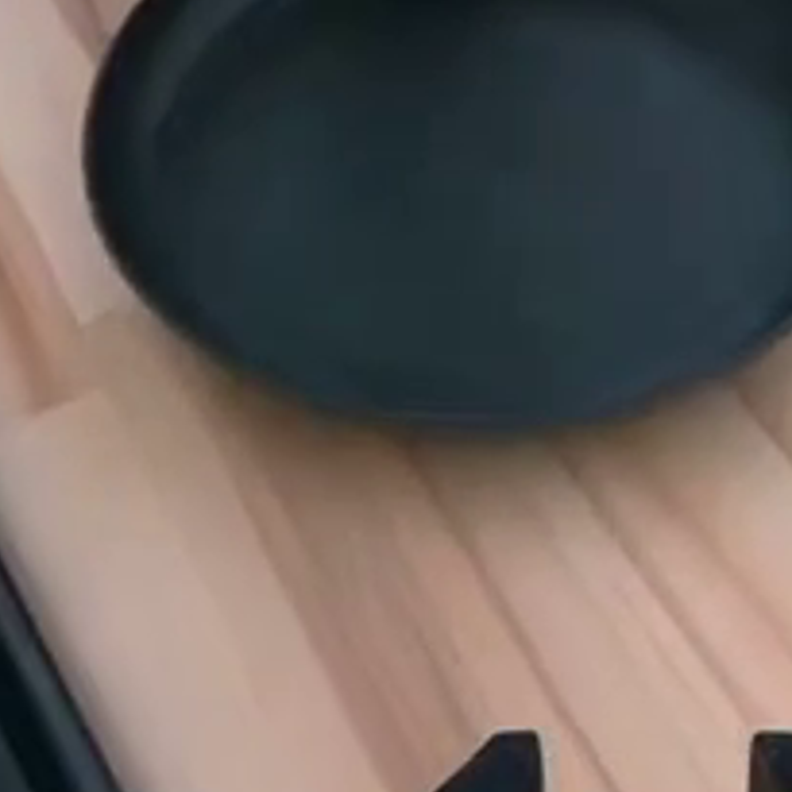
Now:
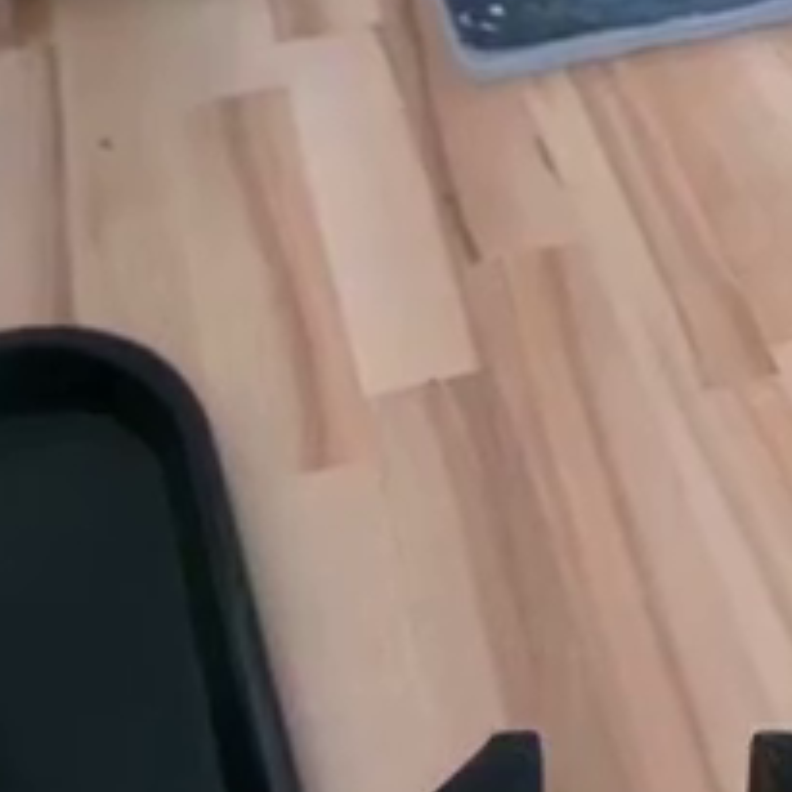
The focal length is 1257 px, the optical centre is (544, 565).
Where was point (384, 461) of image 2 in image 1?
[116, 388]
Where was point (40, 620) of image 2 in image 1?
out of view
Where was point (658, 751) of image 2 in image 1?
[463, 624]
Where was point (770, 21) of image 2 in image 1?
out of view
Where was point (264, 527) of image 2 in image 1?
out of view
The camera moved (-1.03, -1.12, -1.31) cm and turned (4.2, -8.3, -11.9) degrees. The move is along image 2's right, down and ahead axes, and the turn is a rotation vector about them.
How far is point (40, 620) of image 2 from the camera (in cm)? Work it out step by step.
In image 1: out of view, so can't triangulate
Estimated depth: about 37.5 cm
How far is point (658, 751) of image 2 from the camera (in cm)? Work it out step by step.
In image 1: (463, 624)
Lens distortion: small
Corrected for the turn = (463, 624) rotated by (-4.2, 8.3, 11.9) degrees = (624, 717)
Shift in x = 624 - 658 = -34 px
Pixels from centre = 624 - 544 = 80 px
Depth = (focal length * move right - pixels from centre * move ahead) / shift = (1257 * (-1.03) - 80 * (-1.31)) / (-34) = (-1294.71 - (-104.8)) / (-34) = -1189.91 / (-34) = 35.0 cm
